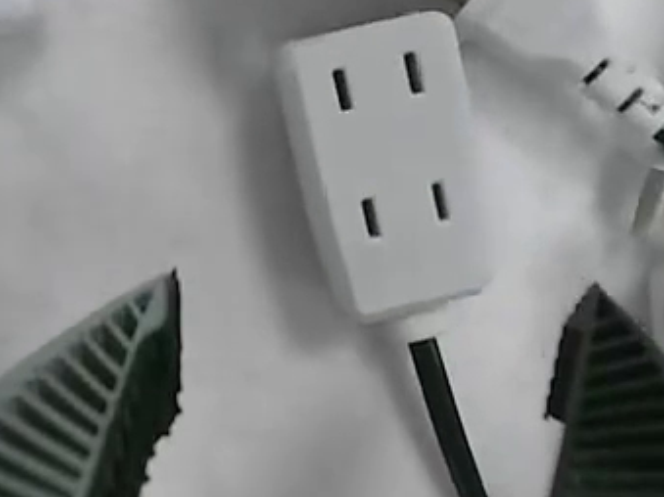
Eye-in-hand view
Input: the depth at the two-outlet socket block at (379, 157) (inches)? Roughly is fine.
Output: About 5 in.
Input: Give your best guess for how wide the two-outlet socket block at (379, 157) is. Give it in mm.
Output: Roughly 25 mm.
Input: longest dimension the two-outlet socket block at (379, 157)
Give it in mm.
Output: It comes to about 45 mm.
